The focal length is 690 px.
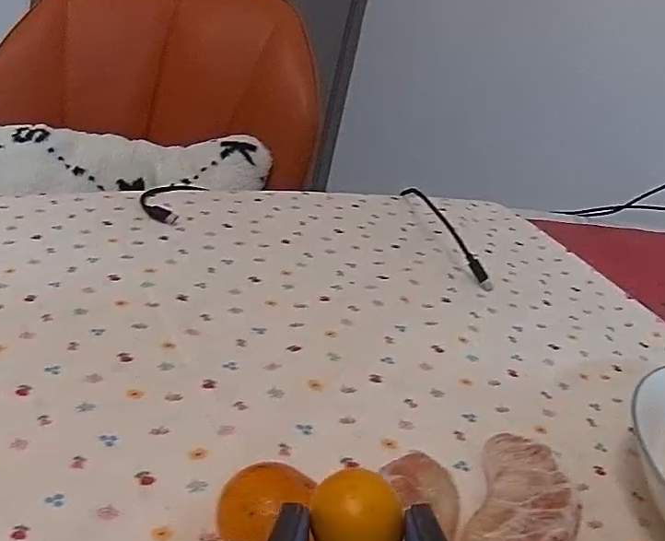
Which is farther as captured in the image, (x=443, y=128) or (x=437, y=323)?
(x=443, y=128)

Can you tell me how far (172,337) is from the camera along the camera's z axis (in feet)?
1.16

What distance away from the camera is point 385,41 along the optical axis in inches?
68.80

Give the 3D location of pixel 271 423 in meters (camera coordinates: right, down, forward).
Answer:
(-0.028, 0.068, 0.301)

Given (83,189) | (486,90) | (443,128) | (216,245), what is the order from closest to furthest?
(216,245)
(83,189)
(486,90)
(443,128)

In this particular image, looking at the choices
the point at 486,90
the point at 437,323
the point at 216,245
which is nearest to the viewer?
the point at 437,323

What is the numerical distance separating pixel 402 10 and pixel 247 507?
5.435 ft

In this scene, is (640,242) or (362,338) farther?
(640,242)

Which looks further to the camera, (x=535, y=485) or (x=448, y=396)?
(x=448, y=396)

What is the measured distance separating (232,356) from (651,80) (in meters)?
0.98

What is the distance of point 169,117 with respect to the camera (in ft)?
3.08

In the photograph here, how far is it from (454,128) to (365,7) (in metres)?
0.56

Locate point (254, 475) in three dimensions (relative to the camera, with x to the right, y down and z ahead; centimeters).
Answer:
(-2.6, 6.7, 22.0)

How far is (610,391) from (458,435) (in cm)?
13.1

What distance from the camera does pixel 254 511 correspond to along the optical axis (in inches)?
8.16

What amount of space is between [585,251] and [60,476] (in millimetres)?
543

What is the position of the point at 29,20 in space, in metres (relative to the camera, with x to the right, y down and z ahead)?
(-0.421, -0.359, 0.850)

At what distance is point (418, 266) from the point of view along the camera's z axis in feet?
1.61

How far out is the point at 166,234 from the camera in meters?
0.47

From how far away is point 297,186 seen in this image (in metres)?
0.89

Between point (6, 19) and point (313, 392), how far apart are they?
150.2cm

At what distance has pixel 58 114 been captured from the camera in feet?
2.91

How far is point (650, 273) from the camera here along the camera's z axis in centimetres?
63.5
